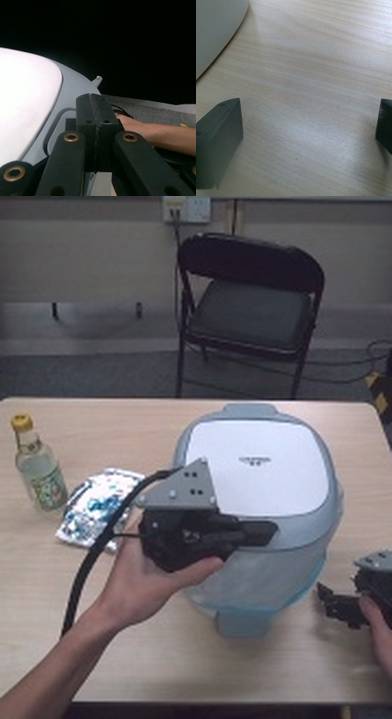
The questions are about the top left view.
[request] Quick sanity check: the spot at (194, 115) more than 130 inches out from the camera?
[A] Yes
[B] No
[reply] B
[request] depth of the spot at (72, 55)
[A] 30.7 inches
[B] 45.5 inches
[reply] B
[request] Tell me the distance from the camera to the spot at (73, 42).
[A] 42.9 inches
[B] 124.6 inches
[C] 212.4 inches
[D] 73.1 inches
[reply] A
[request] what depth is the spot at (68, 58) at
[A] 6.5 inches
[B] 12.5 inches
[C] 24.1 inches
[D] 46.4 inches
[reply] D
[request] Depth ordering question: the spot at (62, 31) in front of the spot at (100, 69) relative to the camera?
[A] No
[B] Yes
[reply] B
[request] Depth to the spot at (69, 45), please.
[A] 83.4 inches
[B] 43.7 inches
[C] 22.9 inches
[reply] B
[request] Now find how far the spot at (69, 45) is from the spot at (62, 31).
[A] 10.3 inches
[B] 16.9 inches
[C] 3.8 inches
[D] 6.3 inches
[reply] C
